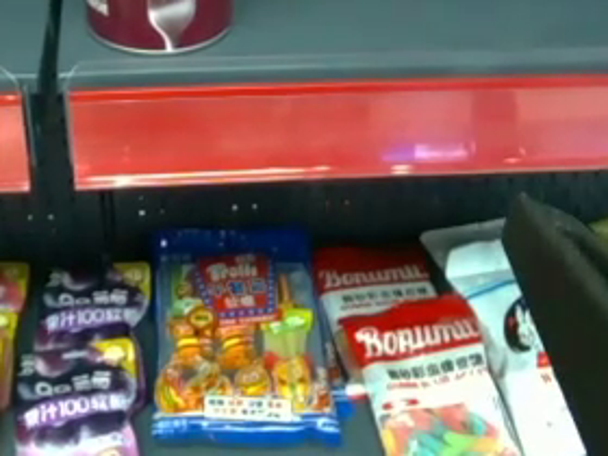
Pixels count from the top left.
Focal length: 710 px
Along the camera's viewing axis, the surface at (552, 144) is 0.321 metres out.
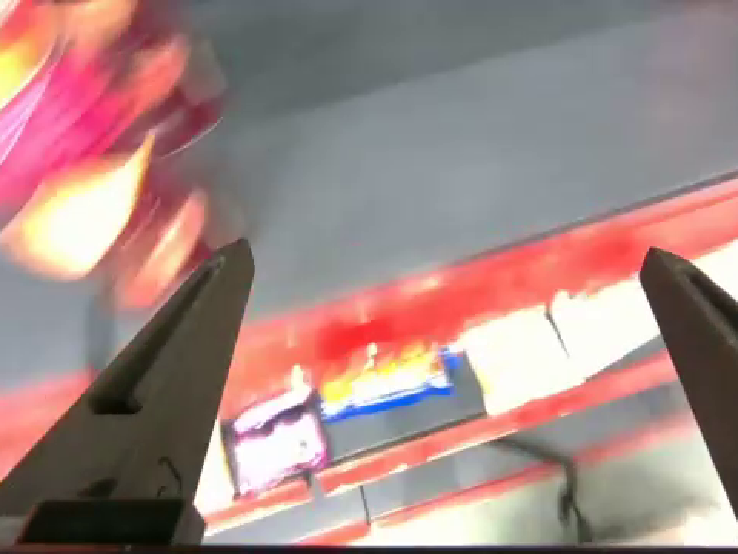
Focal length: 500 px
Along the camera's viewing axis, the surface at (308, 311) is 0.256 metres out.
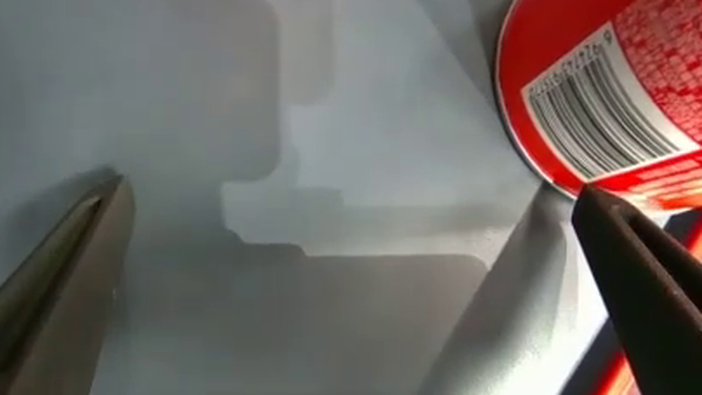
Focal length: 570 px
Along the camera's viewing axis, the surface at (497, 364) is 0.130 metres out.
